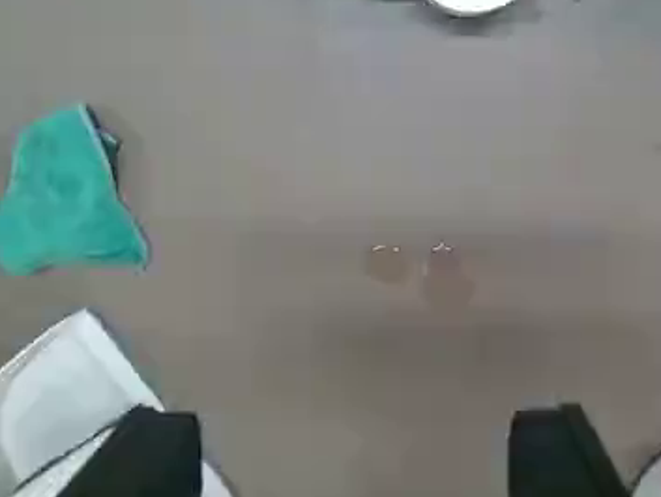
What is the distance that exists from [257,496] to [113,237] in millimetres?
264

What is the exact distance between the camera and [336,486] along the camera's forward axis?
664mm

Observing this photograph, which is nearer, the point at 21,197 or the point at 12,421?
the point at 21,197

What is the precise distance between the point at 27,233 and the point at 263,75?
8.77 inches

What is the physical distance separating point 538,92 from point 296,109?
0.197 metres

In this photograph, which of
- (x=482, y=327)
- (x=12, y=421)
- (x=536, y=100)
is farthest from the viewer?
(x=12, y=421)

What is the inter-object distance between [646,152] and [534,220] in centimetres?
10.7

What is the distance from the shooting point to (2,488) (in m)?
0.680

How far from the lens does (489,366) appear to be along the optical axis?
0.622 metres

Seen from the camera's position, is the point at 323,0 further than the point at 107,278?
No

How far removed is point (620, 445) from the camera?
62.3 centimetres

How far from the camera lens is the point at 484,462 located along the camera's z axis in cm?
64.2

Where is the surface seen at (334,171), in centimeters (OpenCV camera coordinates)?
(0.4, -6.4, 60.1)

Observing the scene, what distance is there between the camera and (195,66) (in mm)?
596

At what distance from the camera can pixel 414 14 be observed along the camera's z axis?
22.24 inches

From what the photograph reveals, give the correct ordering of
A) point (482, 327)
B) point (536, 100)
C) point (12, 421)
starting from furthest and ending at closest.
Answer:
point (12, 421), point (482, 327), point (536, 100)

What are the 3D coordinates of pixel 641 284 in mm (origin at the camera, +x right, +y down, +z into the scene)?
(262, 30, 591)

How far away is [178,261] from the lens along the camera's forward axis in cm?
63.5

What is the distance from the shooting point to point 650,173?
569 mm

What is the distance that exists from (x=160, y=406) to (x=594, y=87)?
0.459 metres

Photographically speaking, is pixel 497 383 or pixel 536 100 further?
pixel 497 383

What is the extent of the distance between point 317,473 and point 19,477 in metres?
0.263

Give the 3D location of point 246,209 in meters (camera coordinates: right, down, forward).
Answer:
(-0.069, -0.034, 0.618)
